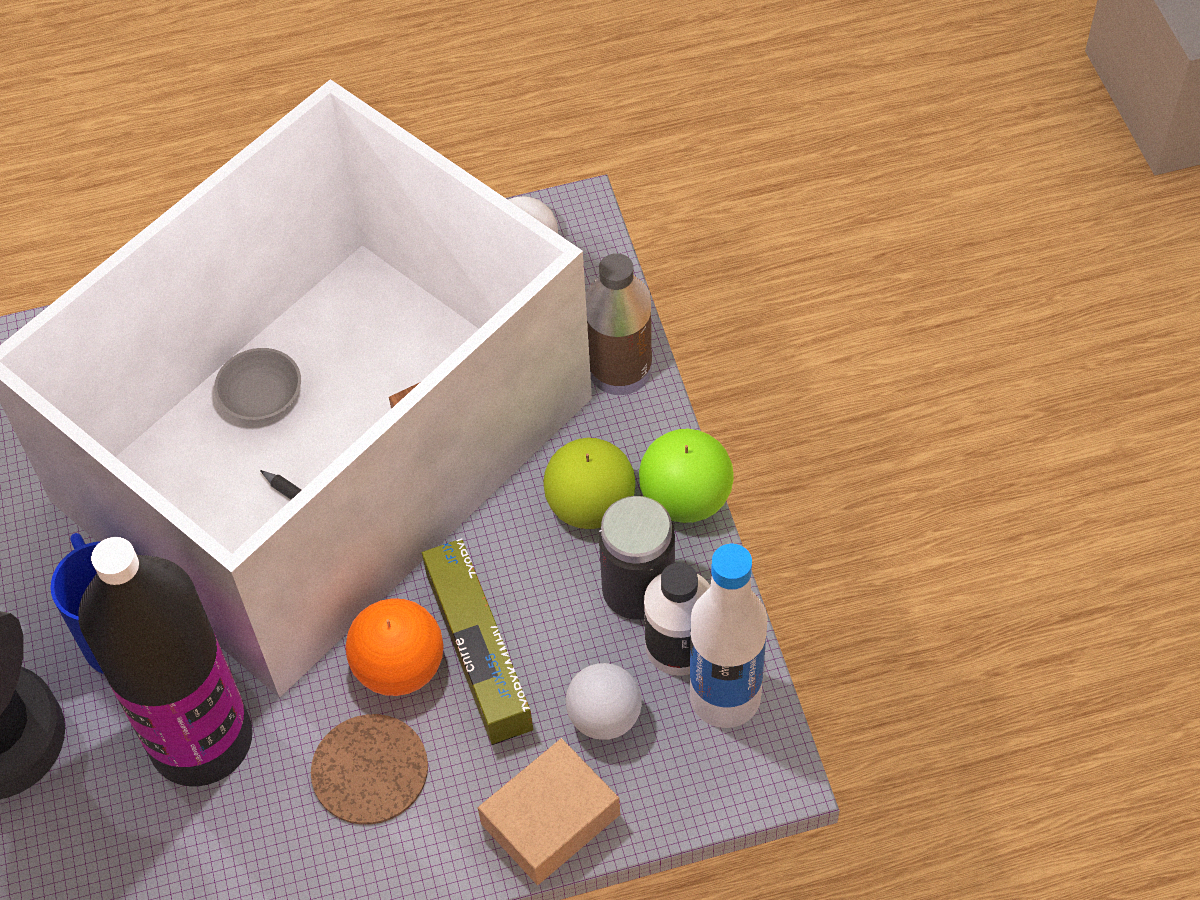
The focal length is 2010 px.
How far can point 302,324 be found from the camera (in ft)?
6.267

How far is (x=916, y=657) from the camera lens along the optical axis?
2.438m

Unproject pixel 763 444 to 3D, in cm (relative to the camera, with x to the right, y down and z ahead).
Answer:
(21.2, -0.7, 260.8)

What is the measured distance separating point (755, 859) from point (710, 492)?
0.725 meters

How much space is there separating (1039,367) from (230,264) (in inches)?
49.26

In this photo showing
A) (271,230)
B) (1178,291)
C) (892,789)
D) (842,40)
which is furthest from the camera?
(842,40)

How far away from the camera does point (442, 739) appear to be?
1679 mm

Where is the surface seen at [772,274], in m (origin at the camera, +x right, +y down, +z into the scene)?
(0.236, -0.241, 2.756)

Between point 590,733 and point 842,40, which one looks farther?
point 842,40

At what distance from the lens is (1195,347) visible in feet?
8.755

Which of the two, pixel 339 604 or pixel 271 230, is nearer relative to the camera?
pixel 339 604

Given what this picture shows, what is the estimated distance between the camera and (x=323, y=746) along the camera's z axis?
5.494ft

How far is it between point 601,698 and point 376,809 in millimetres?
206

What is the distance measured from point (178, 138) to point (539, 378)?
53.51 inches

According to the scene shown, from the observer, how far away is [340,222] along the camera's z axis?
6.255 feet

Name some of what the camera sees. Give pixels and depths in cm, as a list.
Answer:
- bottle (164, 664): 148.4 cm

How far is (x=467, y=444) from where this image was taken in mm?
1710

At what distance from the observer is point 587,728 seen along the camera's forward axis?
1638 mm
